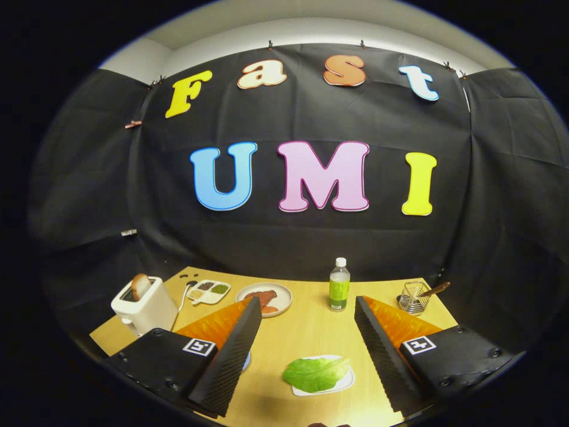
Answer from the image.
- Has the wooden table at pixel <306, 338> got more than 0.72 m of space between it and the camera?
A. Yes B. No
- B
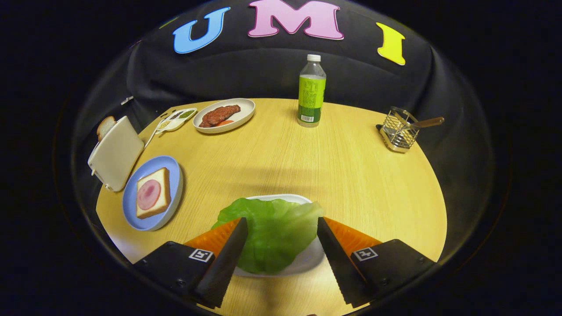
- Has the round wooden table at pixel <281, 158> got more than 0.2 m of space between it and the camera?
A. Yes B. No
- A
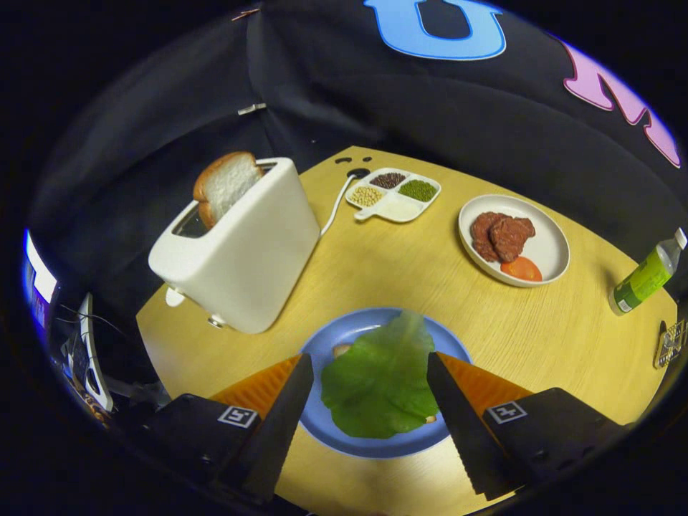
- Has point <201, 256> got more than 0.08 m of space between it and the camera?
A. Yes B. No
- A
